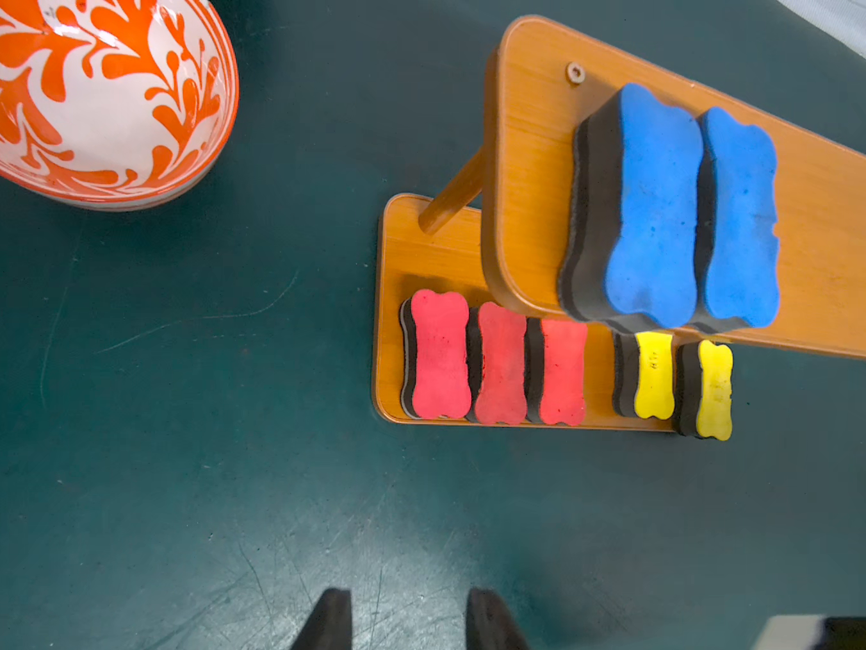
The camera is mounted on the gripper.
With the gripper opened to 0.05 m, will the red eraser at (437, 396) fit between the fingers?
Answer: yes
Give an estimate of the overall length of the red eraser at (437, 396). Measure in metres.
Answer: about 0.069 m
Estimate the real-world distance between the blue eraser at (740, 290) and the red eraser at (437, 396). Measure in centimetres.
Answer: about 14.6 cm
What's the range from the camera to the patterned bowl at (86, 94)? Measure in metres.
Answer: about 0.207 m
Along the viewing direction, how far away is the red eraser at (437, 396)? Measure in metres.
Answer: about 0.247 m
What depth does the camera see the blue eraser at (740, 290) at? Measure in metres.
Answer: about 0.143 m
